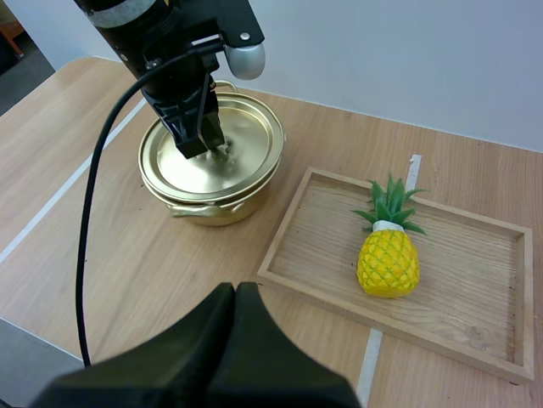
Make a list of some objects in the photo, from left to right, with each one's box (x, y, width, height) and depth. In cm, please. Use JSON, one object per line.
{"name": "wooden tray", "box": [258, 168, 276, 216], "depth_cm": 32.9}
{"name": "yellow toy pineapple", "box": [355, 175, 71, 123], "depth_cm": 29.7}

